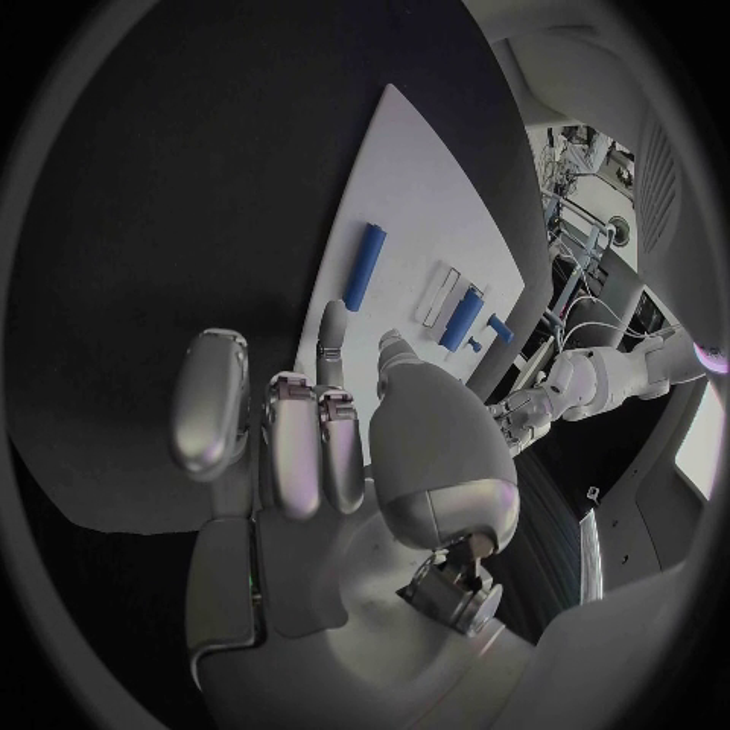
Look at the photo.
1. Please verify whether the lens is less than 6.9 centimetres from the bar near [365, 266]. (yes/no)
No.
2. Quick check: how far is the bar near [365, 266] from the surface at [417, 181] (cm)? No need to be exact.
7 centimetres.
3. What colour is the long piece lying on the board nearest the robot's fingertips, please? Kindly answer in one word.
Blue
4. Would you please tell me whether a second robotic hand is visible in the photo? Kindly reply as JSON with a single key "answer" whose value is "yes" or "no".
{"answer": "yes"}
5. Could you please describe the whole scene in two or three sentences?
A grey robotic hand with jointed fingers reaches toward a pale board lying on a dark surface, with several blue pieces on the board. Another robotic hand and arm can be seen on the right, with cables and equipment in the background beyond it. The view is rounded and dark at the edges, as if through a wide-angle lens.
